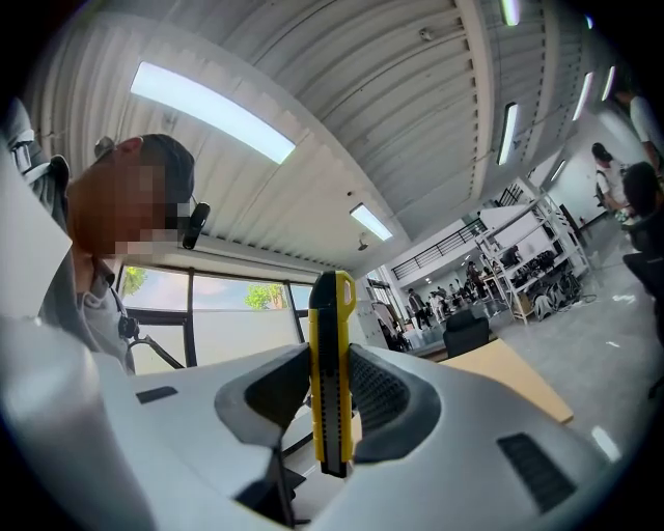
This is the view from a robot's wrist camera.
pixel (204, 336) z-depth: 5.5 feet
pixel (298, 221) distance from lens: 7.1 feet
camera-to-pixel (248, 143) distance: 2.9 feet
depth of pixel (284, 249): 8.7 feet
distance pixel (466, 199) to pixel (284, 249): 12.9 feet
